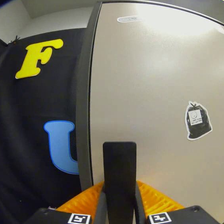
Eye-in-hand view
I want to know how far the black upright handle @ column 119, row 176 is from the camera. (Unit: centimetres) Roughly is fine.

9

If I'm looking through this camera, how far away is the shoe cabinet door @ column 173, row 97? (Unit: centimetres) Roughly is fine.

13

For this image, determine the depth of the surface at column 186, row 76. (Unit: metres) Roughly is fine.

0.14

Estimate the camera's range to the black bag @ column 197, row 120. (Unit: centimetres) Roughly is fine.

13

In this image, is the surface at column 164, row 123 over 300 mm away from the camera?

No

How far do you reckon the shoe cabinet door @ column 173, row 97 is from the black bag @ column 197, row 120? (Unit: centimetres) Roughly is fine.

4

